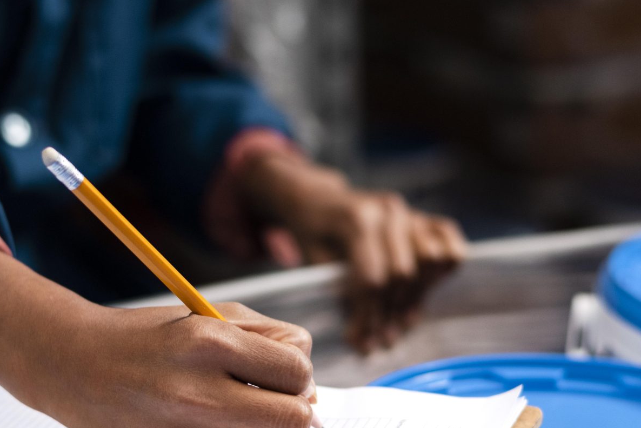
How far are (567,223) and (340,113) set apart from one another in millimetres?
480

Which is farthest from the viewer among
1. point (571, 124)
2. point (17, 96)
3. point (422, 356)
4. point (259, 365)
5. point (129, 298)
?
point (571, 124)

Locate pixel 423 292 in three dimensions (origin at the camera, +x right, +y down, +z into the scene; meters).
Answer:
(0.09, 0.07, 1.06)

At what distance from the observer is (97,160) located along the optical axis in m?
1.20

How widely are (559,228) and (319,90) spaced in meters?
0.52

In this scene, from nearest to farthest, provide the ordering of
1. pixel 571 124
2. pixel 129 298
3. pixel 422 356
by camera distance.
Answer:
pixel 422 356 → pixel 129 298 → pixel 571 124

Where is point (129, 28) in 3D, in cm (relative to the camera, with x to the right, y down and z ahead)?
(-19, -19, 122)

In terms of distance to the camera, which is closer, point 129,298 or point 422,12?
point 129,298

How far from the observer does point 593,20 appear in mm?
2516

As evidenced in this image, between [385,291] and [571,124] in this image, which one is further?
[571,124]

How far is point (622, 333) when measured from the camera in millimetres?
839

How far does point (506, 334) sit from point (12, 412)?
42 centimetres

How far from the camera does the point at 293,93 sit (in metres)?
2.12

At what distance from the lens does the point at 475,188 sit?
2.63 meters

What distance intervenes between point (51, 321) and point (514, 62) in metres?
1.98

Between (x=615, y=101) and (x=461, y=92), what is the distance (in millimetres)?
334

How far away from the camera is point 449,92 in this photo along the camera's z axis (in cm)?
275

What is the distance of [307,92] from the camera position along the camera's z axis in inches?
86.6

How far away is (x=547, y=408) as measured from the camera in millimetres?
734

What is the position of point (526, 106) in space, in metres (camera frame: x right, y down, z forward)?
(0.43, -0.22, 2.53)

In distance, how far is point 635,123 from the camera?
2.65 meters

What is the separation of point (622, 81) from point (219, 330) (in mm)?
2141

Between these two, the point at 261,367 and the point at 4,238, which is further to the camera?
the point at 4,238
